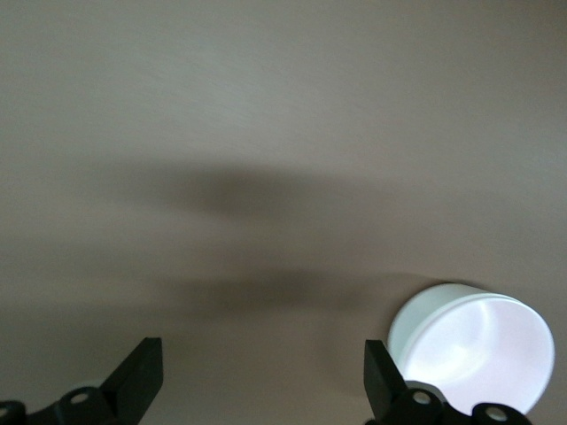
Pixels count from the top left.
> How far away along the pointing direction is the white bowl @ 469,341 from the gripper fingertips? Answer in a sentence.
The remaining forward travel before the fingers are even with the white bowl @ 469,341 is 12.8 cm.
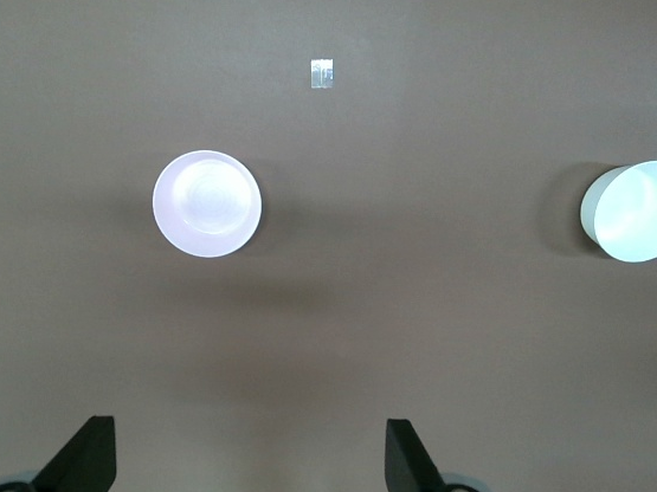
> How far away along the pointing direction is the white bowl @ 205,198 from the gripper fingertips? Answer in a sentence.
The remaining forward travel before the fingers are even with the white bowl @ 205,198 is 39.4 cm.
